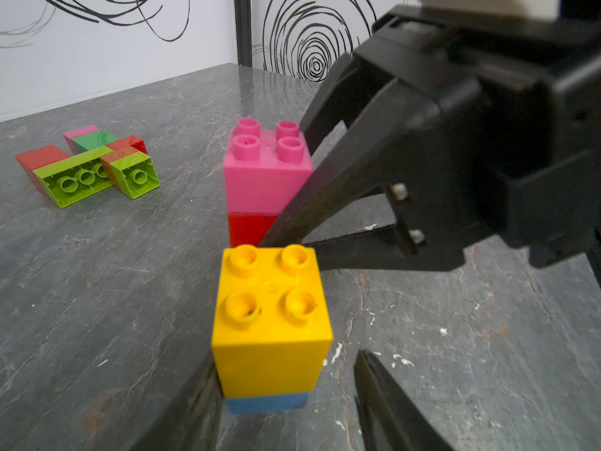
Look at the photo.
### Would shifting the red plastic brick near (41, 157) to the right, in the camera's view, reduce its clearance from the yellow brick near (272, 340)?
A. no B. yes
B

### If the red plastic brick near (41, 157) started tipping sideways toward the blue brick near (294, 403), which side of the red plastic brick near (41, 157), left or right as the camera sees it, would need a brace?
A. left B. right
B

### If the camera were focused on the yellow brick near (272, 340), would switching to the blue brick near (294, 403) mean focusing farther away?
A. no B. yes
B

